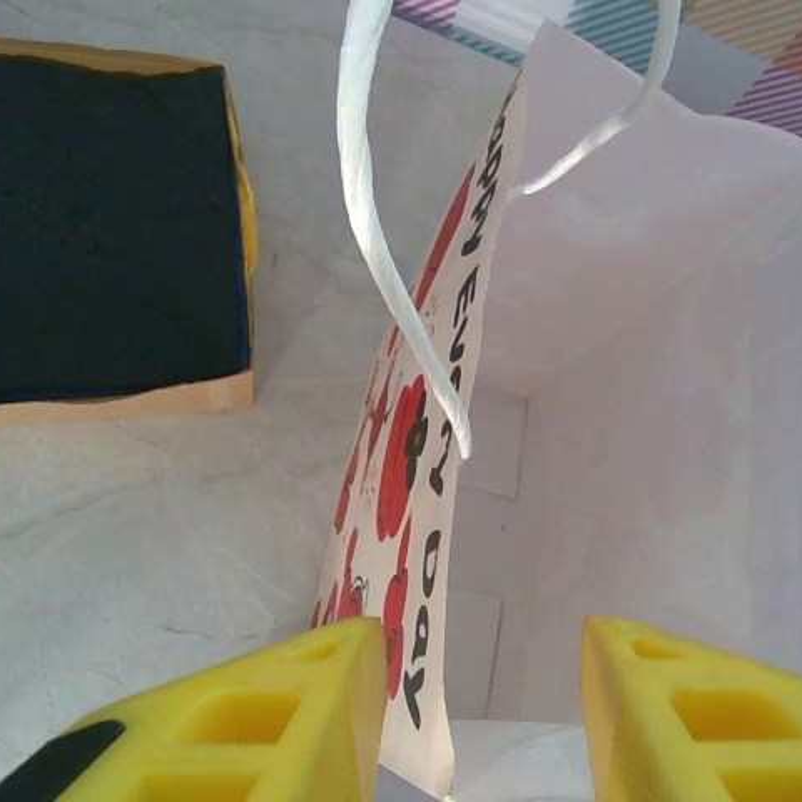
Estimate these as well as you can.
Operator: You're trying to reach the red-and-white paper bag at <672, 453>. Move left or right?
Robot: right
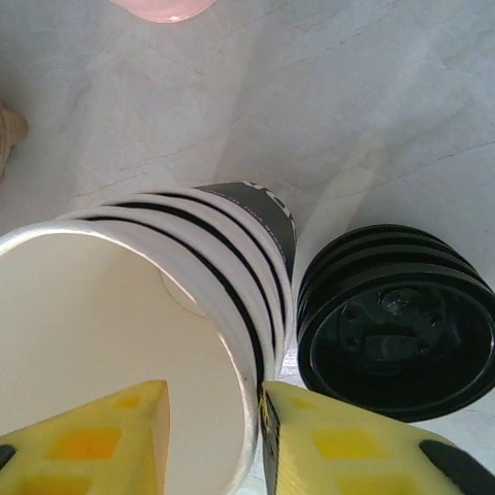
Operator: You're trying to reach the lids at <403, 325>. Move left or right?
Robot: right
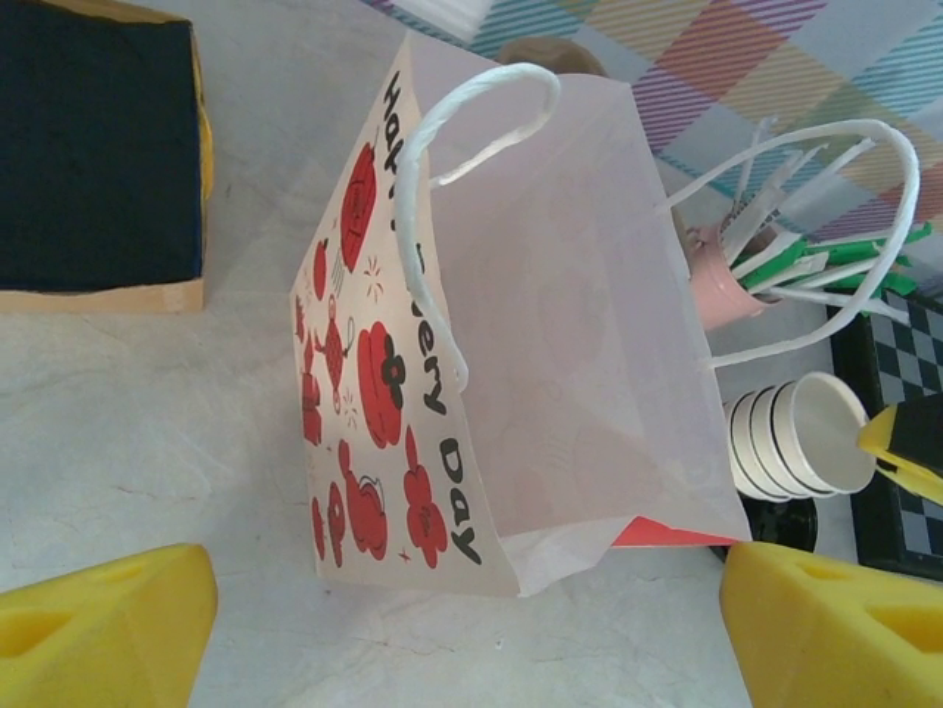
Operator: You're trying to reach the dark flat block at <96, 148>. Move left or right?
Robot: left
